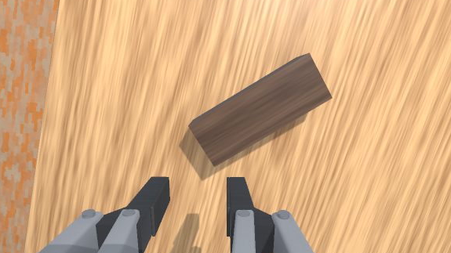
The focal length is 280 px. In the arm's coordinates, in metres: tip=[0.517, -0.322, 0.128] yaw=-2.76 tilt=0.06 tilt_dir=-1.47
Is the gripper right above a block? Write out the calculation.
Block: pixel (260, 109)
Where the gripper would land: (207, 147)
Offset right in the picture ≈ 0.041 m
Offset up in the picture ≈ 0.037 m
Picture right, in the arm's axes = (cos(yaw), sin(yaw)) = (cos(-2.76), sin(-2.76)) = (-0.928, -0.372)
Picture up, in the arm's axes = (-sin(yaw), cos(yaw)) = (0.372, -0.928)
Move = offset right × picture right + offset up × picture up = 0.041 × (-0.928, -0.372) + 0.037 × (0.372, -0.928) = (-0.024, -0.050) m
Goal = tip + move = (0.517, -0.322) + (-0.024, -0.050) = (0.493, -0.372) m
Distance to move = √((-0.024)² + (-0.050)²) = 0.055 m
Lined up (within 0.02 m)? 0.055 ≥ 0.02, so no
